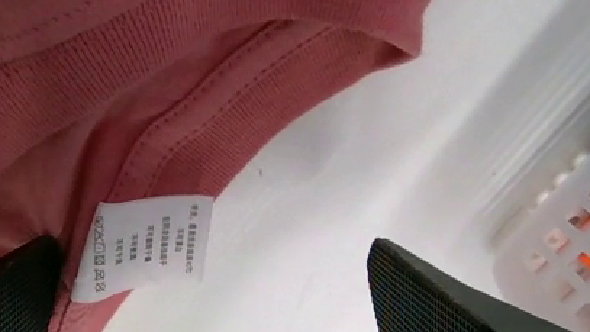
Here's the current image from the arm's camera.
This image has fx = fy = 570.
Q: If air were blown at the white tag near (145, 242) from the photo's middle outward, which way would the white tag near (145, 242) be pushed, left or right?
A: left
Q: If the camera turned away from the white tag near (145, 242) by mistake, from which edge of the view would the white tag near (145, 242) leave, left or right?
A: left
Q: If the salmon t-shirt near (19, 29) were pushed directly away from the centre of the photo, which way would it move in the image, left or right?
A: left
